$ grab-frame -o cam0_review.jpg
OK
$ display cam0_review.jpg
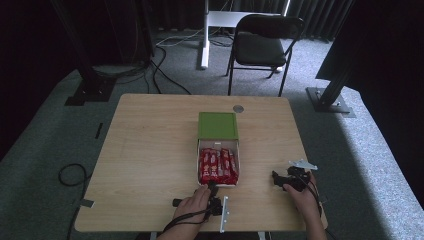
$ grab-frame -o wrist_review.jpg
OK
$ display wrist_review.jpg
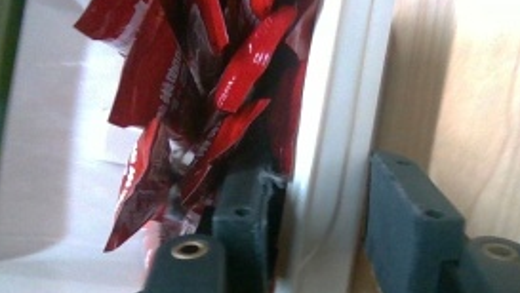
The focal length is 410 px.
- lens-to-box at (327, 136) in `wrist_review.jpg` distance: 0.084m
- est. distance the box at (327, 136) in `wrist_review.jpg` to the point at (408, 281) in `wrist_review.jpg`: 0.032m
